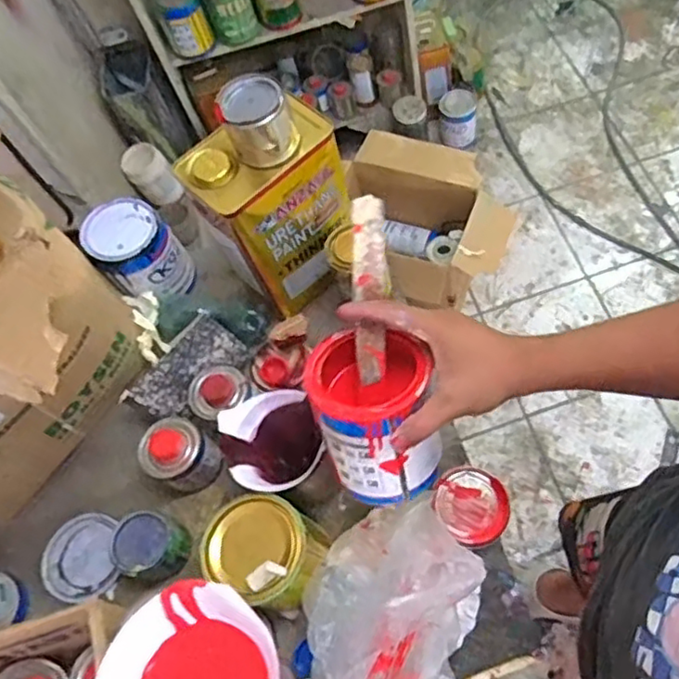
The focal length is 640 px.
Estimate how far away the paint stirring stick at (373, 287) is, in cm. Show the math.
Endpoints: (369, 194), (373, 384)
Real span ≈ 16.0 cm
Span in pixels = √((373 − 369)² + (384 − 194)²) = 190 px
Distance = focal length × real span ÷ span in pixels = 640 × 16.0 ÷ 190 = 53.9 cm
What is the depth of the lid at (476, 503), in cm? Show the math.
Endpoints: (472, 467), (473, 549)
Real span ≈ 9.6 cm
Span in pixels = √((473 − 472)² + (549 − 467)²) = 82 px
Distance = focal length × real span ÷ span in pixels = 640 × 9.6 ÷ 82 = 74.9 cm
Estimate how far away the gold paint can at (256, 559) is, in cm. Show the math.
Endpoints: (212, 518), (311, 578)
Real span ≈ 12.1 cm
Span in pixels = √((311 − 212)² + (578 − 518)²) = 116 px
Distance = focal length × real span ÷ span in pixels = 640 × 12.1 ÷ 116 = 66.8 cm
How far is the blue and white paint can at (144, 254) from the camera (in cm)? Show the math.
Endpoints: (96, 206), (185, 294)
Real span ≈ 16.9 cm
Span in pixels = √((185 − 96)² + (294 − 206)²) = 125 px
Distance = focal length × real span ÷ span in pixels = 640 × 16.9 ÷ 125 = 86.5 cm
